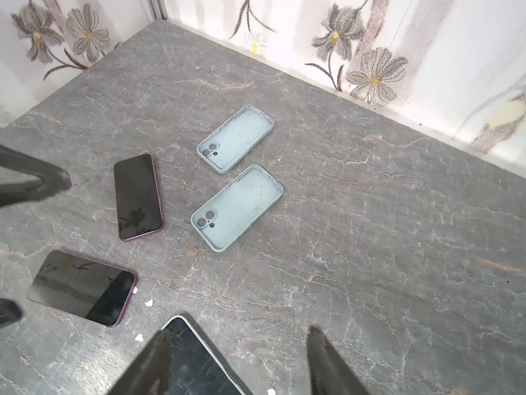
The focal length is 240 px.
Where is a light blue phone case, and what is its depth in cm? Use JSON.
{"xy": [225, 216], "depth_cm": 39.0}
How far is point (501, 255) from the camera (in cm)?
34.2
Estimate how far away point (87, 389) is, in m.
0.301
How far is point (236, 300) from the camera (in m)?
0.336
